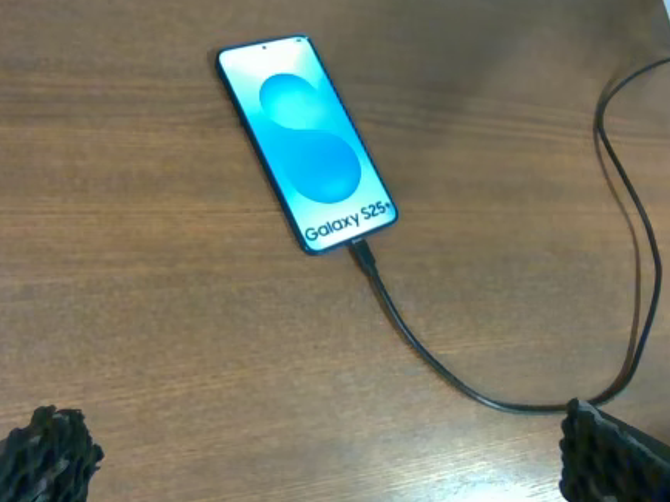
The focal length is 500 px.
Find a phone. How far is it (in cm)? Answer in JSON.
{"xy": [338, 206], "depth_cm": 33.4}
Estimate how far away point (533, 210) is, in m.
0.41
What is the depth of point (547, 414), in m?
0.35
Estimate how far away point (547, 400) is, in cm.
35.6
